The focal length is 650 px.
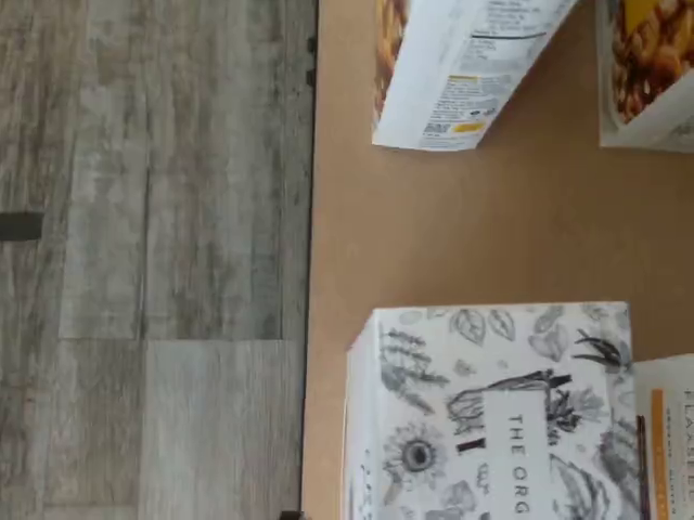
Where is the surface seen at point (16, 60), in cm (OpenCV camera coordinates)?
(-22.4, -14.0, 43.3)

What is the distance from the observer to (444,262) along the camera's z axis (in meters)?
0.349

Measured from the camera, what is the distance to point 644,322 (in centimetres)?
35.1

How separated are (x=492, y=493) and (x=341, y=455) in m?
0.185

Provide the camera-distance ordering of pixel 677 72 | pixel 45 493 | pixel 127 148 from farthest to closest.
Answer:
pixel 127 148
pixel 45 493
pixel 677 72

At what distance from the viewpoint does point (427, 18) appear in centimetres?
23.4

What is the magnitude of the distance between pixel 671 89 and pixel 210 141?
0.273 meters

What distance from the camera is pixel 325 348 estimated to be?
1.110 feet

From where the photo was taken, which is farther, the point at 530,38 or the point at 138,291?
the point at 138,291

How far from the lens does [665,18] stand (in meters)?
0.295

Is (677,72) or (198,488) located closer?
(677,72)

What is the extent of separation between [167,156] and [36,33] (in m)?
0.124

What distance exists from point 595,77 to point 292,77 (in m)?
0.194

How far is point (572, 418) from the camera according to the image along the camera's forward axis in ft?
0.503

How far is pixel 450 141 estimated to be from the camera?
1.129 feet

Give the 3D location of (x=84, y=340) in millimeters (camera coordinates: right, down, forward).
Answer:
(-166, 42, 401)

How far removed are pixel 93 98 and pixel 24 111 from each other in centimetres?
4.4

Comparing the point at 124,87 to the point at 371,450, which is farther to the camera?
the point at 124,87

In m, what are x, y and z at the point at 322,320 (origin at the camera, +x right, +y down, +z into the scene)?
(-0.018, 0.025, 0.341)

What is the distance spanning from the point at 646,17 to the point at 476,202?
11.8 cm

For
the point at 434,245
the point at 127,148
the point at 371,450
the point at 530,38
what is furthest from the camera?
the point at 127,148

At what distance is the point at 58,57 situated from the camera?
0.435 metres

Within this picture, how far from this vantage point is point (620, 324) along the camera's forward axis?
0.162 m
